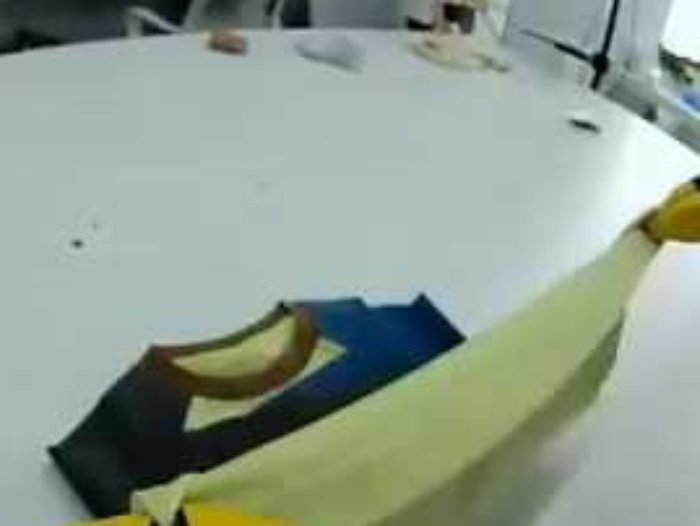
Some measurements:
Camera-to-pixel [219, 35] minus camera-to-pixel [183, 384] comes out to 0.659 m.
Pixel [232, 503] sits 0.120 m from the camera.
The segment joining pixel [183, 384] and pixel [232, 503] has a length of 0.248 m.
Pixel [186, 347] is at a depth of 0.380 m.
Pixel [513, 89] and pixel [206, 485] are 1.424 m apart.
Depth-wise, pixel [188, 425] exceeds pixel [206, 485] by 0.209 m.
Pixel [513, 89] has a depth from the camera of 1.366 m.
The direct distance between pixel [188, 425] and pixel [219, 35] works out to 0.892 m.
